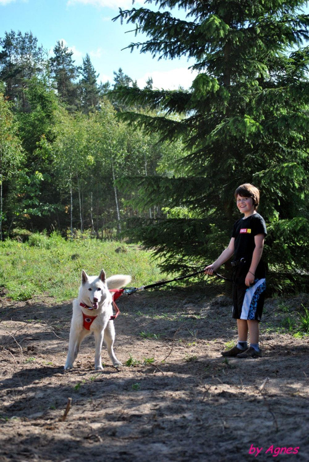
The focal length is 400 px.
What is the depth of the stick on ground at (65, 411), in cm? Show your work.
Opposite edges: (71, 398), (61, 421)
Actual size ≈ 19.5 cm
Size in pixels = sqrt((71 - 61)^2 + (421 - 398)^2) = 25 px
Distance from the camera = focal length * actual size / size in pixels = 400 * 19.5 / 25 = 312.0 cm
